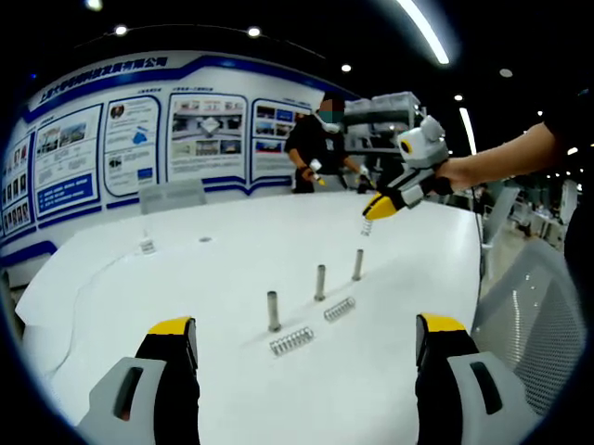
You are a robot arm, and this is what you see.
**Question:** how far is point (227, 382) from the pins at (320, 283) in real life
(in cm) Write numbers in words.
**Answer:** nineteen centimetres

**Question:** From where this photo was taken, how far away is the pins at (320, 283)? (in cm) Write numbers in words.
**Answer:** twenty-eight centimetres

**Question:** What's the camera depth reading for point (362, 148)? (in cm) Write numbers in words.
**Answer:** two hundred thirty-four centimetres

**Question:** Looking at this photo, what's the depth of point (303, 76)? (in cm) Write numbers in words.
**Answer:** two hundred thirty-one centimetres

